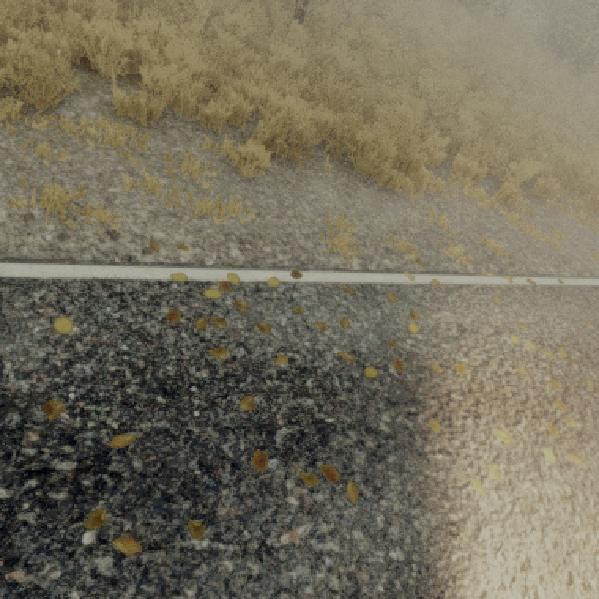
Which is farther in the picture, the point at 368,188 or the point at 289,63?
the point at 289,63

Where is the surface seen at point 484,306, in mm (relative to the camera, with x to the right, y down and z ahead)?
(2281, 98, 6057)

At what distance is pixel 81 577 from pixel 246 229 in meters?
3.79

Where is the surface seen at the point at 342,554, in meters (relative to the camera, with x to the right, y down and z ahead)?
(0.28, 1.63, 3.12)

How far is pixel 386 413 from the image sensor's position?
163 inches

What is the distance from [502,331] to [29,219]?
4955 mm

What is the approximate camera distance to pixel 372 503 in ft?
11.3

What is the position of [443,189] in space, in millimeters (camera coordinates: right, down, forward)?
(2368, -1763, 8212)

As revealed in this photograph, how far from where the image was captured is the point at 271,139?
22.9ft

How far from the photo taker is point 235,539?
2948mm

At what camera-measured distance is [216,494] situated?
3115mm

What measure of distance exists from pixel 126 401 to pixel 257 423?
90 centimetres

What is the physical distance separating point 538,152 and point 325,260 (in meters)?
8.75

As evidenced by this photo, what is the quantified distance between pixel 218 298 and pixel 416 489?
227cm

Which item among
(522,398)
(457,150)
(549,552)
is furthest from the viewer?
(457,150)

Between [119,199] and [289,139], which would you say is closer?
[119,199]

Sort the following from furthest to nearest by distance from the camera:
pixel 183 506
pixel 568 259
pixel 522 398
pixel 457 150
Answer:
pixel 457 150 > pixel 568 259 > pixel 522 398 > pixel 183 506

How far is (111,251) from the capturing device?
4.55m

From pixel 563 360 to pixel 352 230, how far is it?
118 inches

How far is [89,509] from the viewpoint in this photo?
9.18 ft

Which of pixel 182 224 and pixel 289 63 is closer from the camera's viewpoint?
pixel 182 224

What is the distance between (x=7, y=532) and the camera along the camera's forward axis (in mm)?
2589

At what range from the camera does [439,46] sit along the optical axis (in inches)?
576
